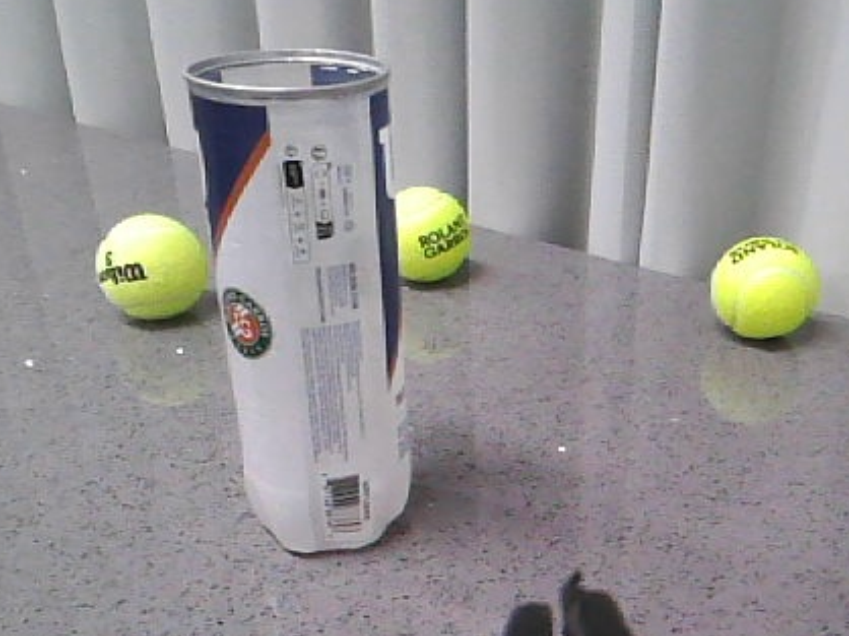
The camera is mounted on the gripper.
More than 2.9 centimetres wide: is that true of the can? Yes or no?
yes
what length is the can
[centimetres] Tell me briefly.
My estimate is 21.2 centimetres.
